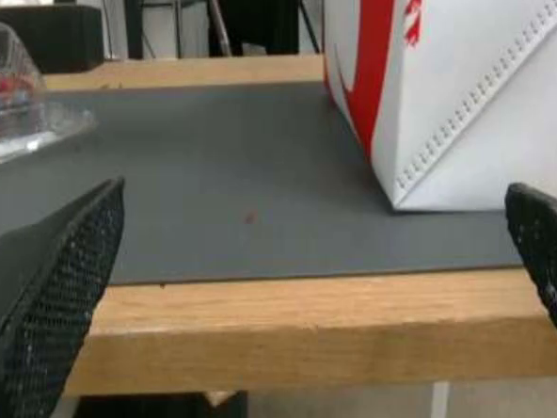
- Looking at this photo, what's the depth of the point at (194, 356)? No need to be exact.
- It's 18 cm away.
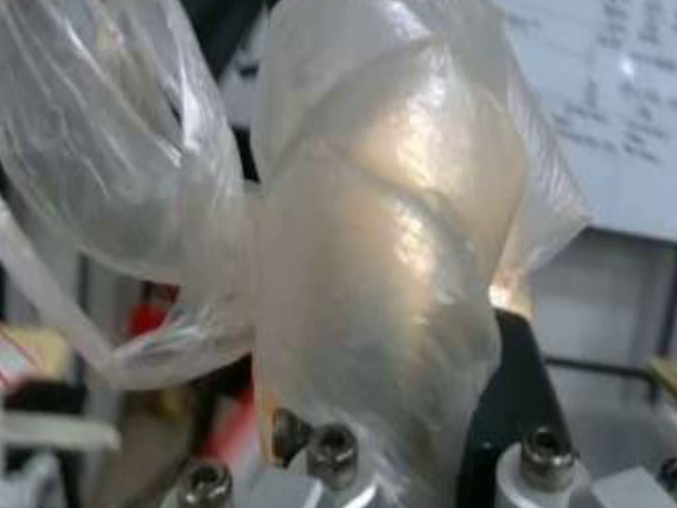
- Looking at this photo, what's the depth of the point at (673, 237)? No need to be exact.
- It's 252 cm away.
